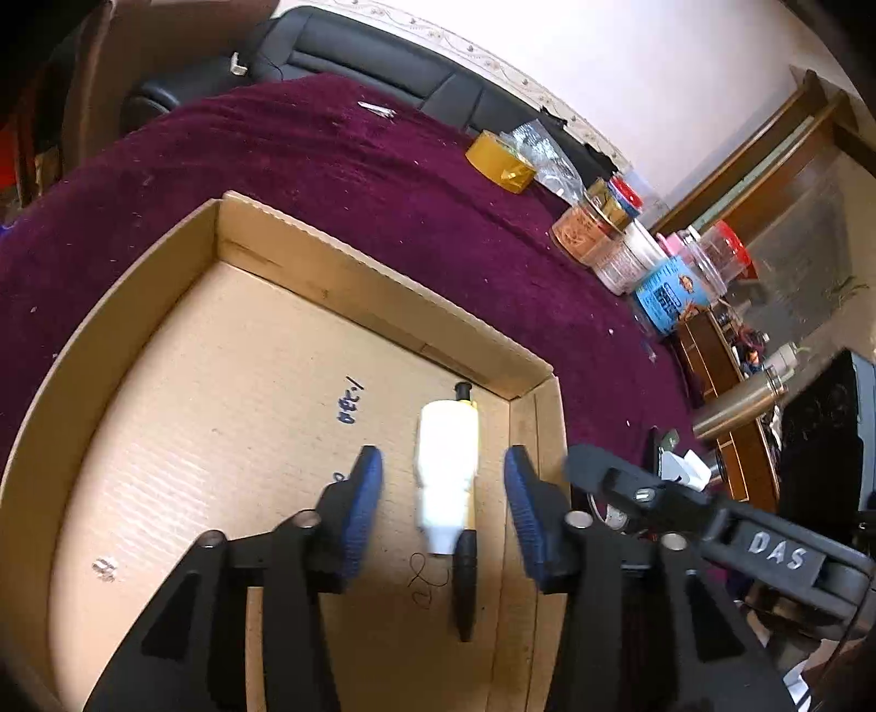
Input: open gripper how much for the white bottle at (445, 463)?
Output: Somewhere near 1.0 inches.
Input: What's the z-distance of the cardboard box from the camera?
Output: Looks like 3.9 inches.
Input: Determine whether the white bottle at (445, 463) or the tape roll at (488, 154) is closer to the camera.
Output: Pretty sure it's the white bottle.
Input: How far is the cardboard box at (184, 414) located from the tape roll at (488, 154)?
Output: Looks like 19.1 inches.
